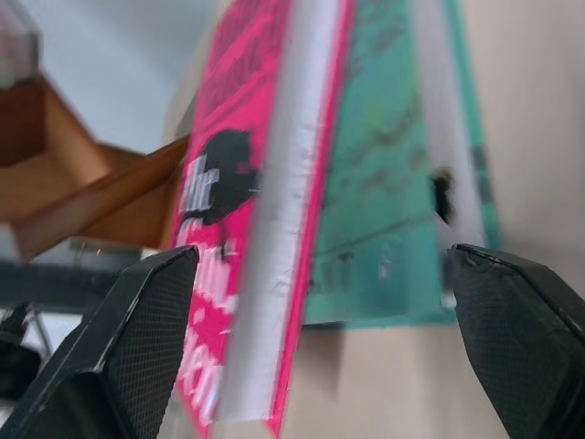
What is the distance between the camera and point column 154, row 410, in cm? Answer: about 6.9 cm
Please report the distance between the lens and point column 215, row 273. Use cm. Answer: about 15.5 cm
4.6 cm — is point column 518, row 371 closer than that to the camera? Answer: no
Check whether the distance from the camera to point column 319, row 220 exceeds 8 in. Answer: no
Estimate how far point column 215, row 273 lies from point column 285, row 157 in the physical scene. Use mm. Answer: about 58 mm
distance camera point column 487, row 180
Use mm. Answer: about 106 mm
